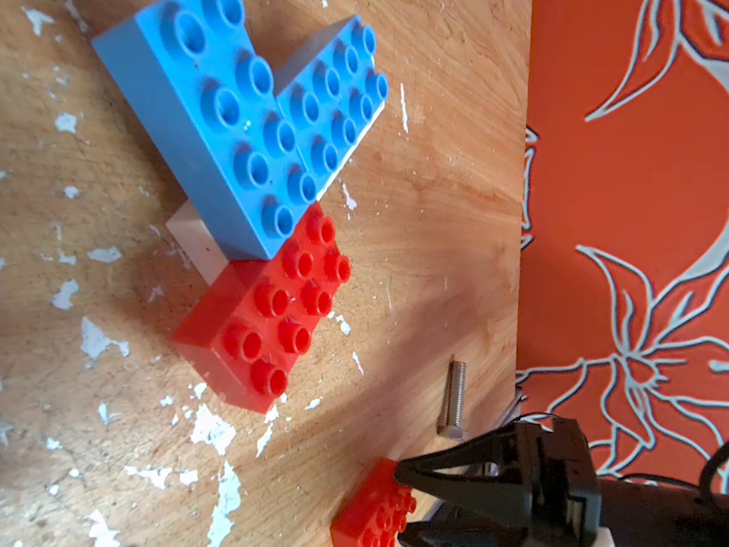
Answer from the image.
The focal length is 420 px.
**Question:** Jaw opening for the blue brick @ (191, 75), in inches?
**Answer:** 1.3 inches.

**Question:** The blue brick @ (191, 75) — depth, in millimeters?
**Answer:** 101 millimeters.

